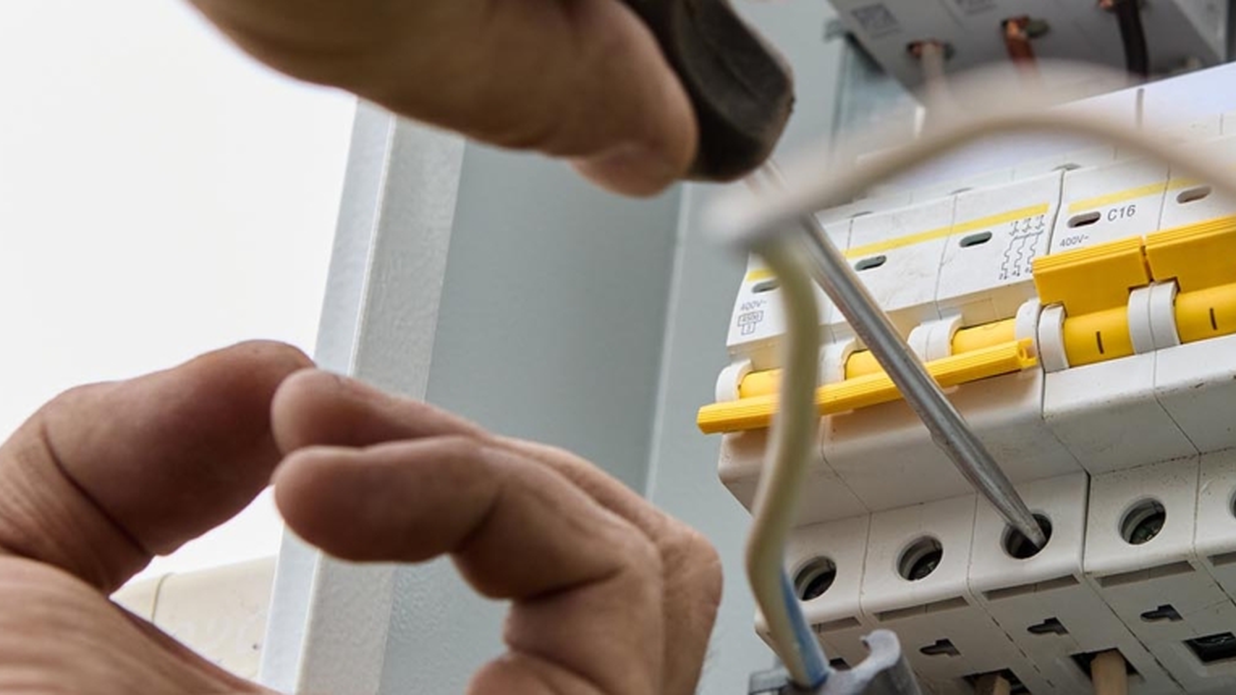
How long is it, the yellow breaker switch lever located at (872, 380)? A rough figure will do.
5 cm
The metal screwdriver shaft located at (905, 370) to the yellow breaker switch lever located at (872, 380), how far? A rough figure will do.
3 cm
